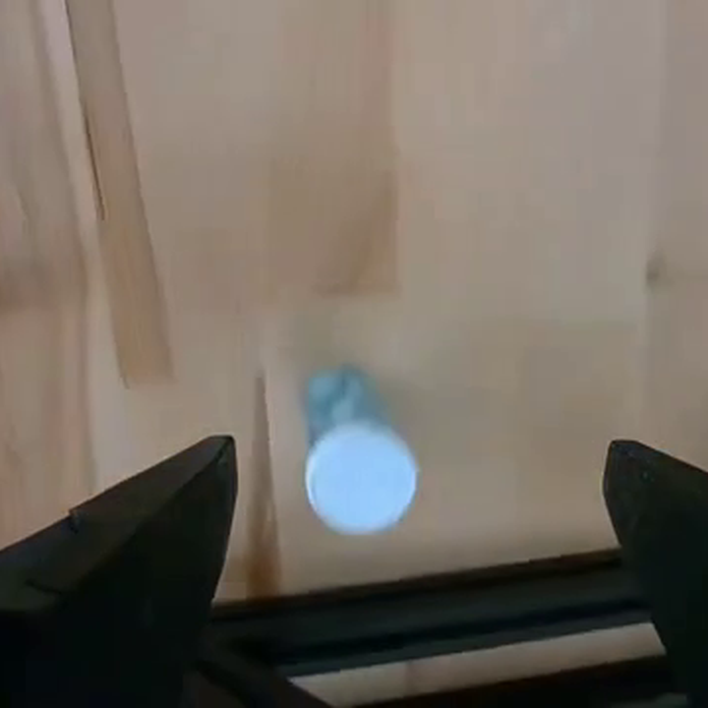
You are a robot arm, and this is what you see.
**Question:** How far away does the small bottle at (356, 457) sit from the point where this was shot? Reply in plain English.
**Answer:** Close to 153 mm.

**Question:** Is it a move to the right to line the TCP up with the dark frame rail at (531, 602)? Yes or no?
**Answer:** Yes

**Question:** L/R offset to the small bottle at (356, 457) from the tips? Reply in plain English.
**Answer:** I'd say 15 mm to the left.

**Question:** How far does the arm still need to advance before the fingertips are even with the dark frame rail at (531, 602)? Reply in plain English.
**Answer:** The dark frame rail at (531, 602) is 92 mm ahead.

**Question:** What's the vertical misalignment between the gripper heading and the dark frame rail at (531, 602), seen in the wrist cam? Reply in plain English.
**Answer:** It's 108 mm down.

